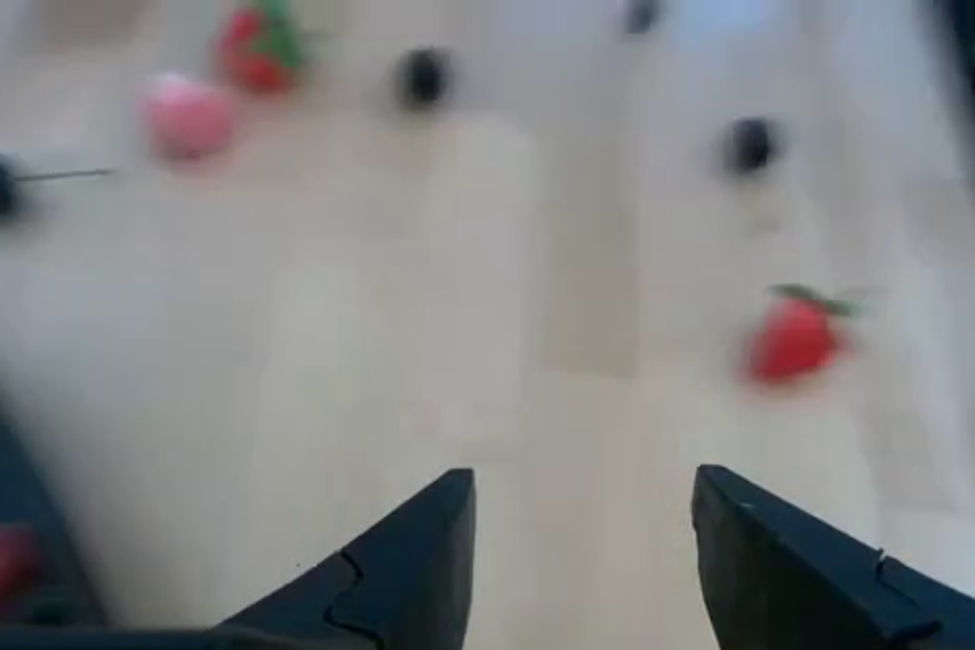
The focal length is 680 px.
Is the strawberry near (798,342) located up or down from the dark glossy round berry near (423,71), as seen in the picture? Down.
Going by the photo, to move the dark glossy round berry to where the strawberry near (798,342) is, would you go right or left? Right.
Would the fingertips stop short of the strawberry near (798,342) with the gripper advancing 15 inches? No.
